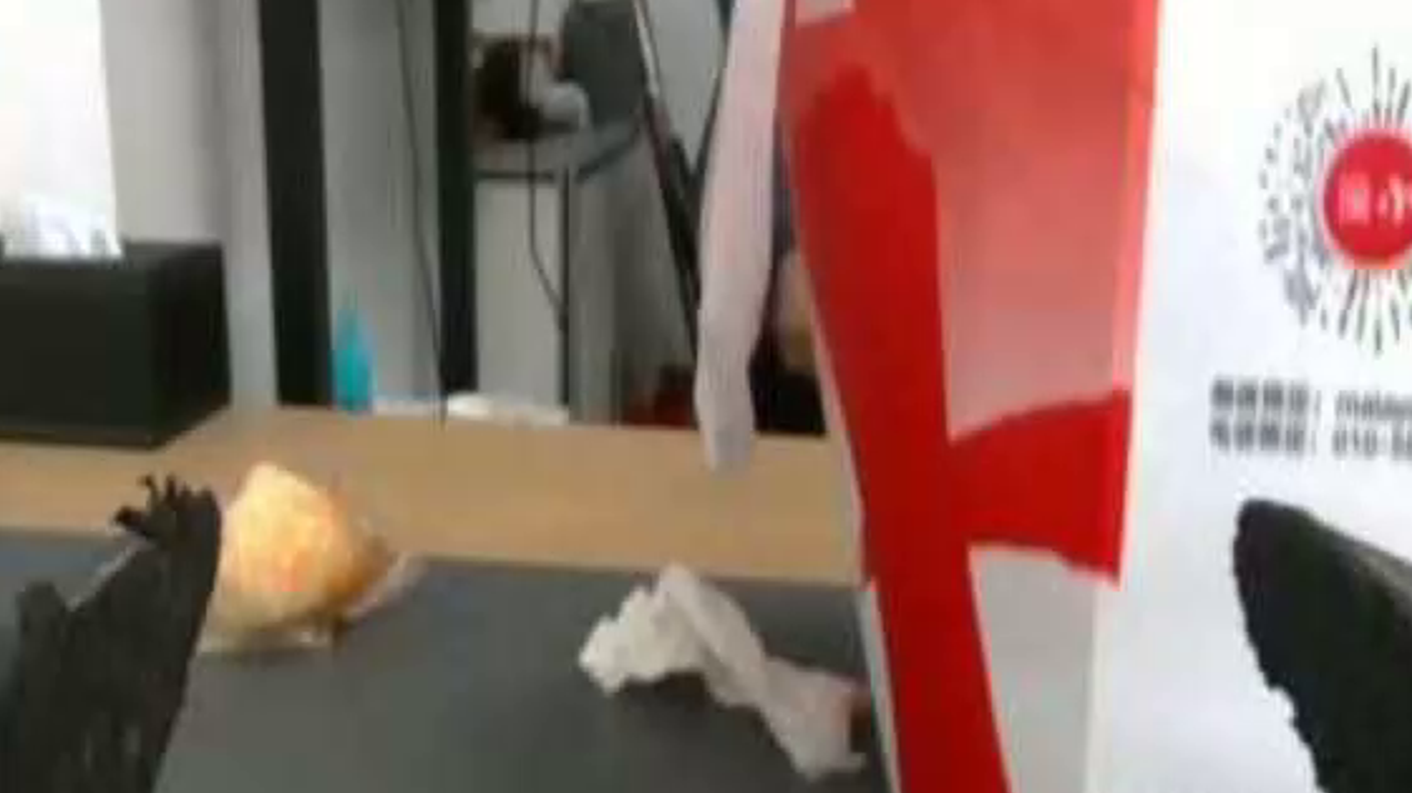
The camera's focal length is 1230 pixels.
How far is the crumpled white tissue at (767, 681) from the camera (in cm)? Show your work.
Physical size ~ 12.1 cm
Edges: (611, 614), (854, 719)
Size in the image = sqrt((854 - 611)**2 + (719 - 614)**2) = 265 px
Distance = focal length * physical size / size in the image = 1230 * 12.1 / 265 = 56.2 cm
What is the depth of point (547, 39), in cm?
267.2
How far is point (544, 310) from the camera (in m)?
1.989
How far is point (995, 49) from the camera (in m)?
0.279
